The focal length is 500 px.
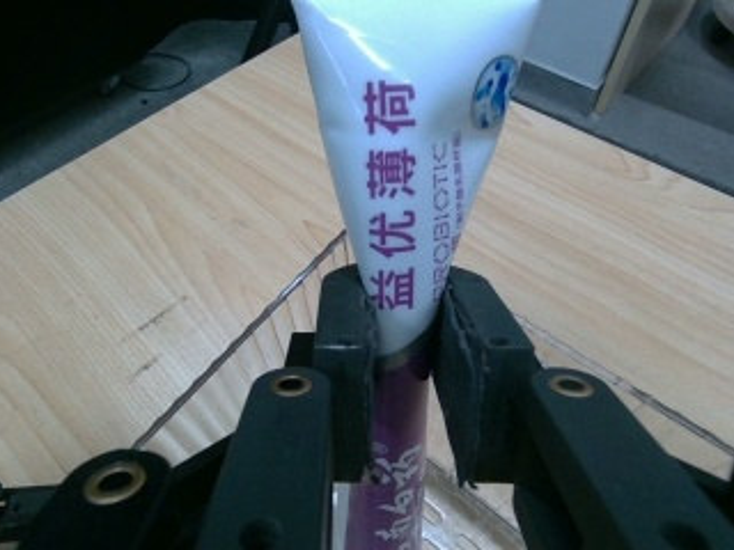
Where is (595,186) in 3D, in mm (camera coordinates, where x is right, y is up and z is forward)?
(143, 55, 314)

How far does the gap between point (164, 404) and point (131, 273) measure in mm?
85

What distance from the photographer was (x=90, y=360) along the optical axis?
0.799ft

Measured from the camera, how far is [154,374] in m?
0.24

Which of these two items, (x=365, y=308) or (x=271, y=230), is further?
(x=271, y=230)

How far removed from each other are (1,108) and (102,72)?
27.0 cm

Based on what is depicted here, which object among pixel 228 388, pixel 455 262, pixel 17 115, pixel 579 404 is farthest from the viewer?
pixel 17 115

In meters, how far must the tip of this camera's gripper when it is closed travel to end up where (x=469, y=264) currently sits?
0.17

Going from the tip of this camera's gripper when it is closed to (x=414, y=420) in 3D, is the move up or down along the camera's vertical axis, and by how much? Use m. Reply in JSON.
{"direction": "down", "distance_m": 0.022}

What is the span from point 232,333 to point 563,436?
0.699ft

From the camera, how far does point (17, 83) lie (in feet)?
3.87

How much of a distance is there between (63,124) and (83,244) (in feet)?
4.30

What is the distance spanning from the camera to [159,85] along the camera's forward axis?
1.45 metres

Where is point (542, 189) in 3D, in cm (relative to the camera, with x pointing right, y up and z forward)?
(11.0, 5.4, 31.4)

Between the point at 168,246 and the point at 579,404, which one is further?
the point at 168,246

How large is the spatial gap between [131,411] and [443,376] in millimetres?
189

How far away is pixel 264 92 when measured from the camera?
1.243ft

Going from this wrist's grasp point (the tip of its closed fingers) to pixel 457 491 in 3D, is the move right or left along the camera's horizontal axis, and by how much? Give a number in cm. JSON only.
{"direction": "right", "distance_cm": 3.1}

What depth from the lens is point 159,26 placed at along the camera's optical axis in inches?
54.89

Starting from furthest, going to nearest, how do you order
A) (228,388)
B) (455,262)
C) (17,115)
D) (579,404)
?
(17,115) → (455,262) → (228,388) → (579,404)

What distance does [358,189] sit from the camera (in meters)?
0.08

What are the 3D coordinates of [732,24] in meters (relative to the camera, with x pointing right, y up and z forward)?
(1.017, 0.699, 1.396)

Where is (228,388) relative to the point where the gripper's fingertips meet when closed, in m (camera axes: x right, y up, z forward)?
(-0.072, -0.047, 0.121)

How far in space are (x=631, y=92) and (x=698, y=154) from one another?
271 mm

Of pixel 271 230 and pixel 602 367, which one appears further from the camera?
pixel 271 230

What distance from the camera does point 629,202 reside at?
30.6 centimetres

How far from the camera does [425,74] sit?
0.07 meters
